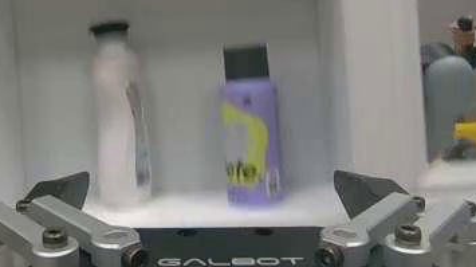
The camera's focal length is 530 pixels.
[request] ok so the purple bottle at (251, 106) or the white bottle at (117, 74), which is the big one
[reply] The white bottle
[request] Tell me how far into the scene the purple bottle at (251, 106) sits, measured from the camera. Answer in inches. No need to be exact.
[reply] 16 in
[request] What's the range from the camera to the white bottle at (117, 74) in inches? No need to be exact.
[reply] 17 in
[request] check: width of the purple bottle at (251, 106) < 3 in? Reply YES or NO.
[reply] YES
